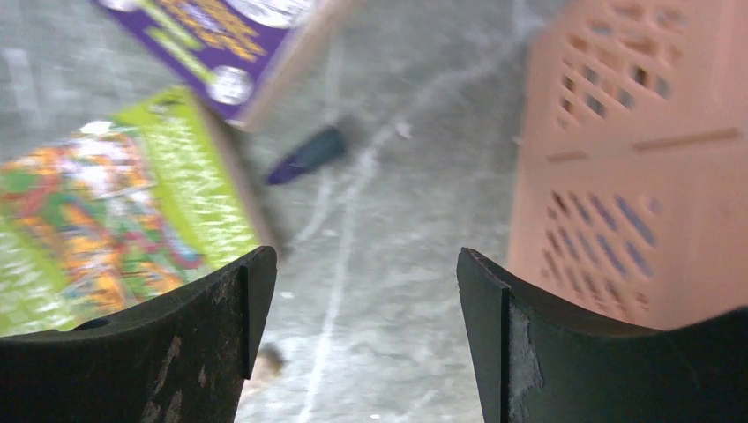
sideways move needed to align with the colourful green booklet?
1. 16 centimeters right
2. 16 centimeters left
2
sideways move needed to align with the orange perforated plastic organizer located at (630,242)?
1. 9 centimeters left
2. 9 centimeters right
2
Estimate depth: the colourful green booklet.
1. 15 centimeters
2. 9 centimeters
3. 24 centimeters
3
